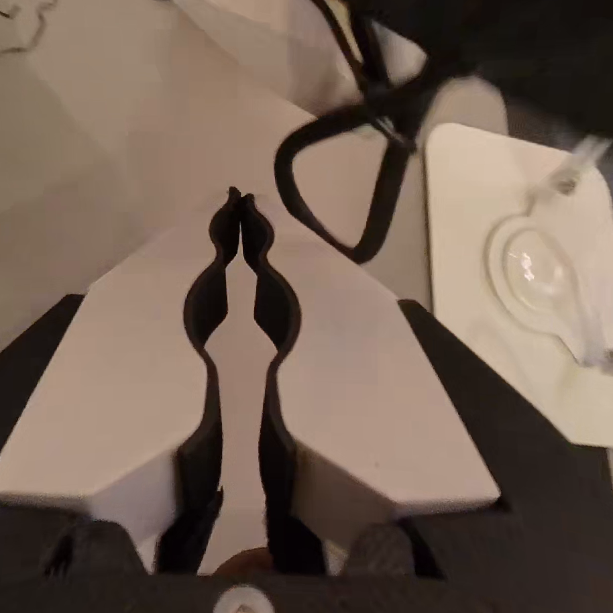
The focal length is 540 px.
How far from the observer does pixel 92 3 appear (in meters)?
0.329

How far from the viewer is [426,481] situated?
71mm

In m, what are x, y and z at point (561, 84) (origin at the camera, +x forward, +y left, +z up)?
(0.067, -0.030, 0.028)

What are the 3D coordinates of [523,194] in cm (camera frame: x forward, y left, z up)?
(42.8, -16.1, 9.0)

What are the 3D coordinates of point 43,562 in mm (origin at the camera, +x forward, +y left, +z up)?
(58, 29, -27)

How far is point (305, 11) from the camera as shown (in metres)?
0.091

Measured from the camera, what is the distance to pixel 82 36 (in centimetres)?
32.1

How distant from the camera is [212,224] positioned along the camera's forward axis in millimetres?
114

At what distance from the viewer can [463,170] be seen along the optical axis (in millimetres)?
411

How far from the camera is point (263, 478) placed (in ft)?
0.949

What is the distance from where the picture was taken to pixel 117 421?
0.072m

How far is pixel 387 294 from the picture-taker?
10.0cm
